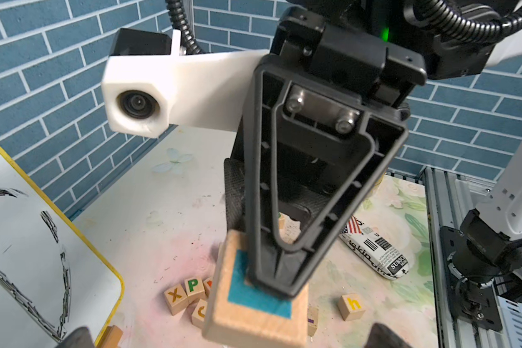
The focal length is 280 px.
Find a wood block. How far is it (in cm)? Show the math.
Pixel: (256, 323)
Opposite edges: (213, 282), (306, 309)
Apparent span = sqrt((306 - 213)^2 + (309 - 282)^2) = 97 px
Real span ≈ 3.1 cm
Depth = focal length * real span / apparent span = 280 * 3.1 / 97 = 8.9 cm
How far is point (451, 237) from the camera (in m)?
0.57
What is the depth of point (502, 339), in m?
0.45
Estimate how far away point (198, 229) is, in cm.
58.5
